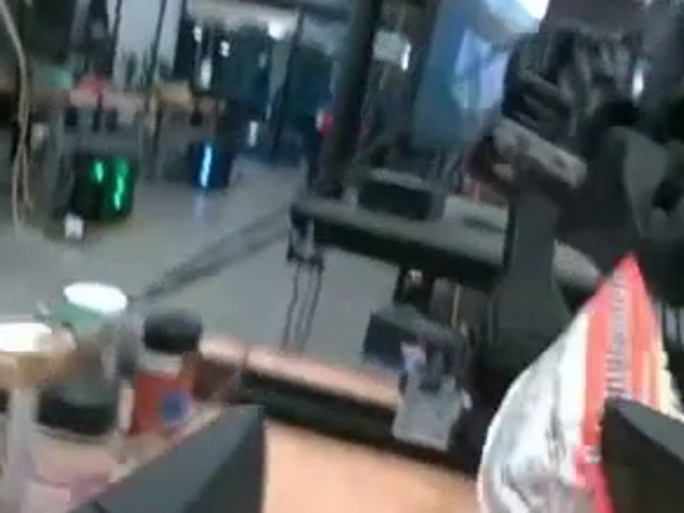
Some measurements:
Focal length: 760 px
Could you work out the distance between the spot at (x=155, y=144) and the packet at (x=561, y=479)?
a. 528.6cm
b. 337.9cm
a
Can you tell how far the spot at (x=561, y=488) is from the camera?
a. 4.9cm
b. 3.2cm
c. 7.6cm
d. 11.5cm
d
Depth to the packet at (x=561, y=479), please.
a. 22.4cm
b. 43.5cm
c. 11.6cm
c
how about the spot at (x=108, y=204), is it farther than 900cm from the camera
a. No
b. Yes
a
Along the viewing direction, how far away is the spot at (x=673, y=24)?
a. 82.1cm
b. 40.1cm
b
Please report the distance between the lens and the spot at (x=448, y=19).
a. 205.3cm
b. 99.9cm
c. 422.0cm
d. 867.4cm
b
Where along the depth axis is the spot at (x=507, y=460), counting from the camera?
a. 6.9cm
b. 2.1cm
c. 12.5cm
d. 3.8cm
c
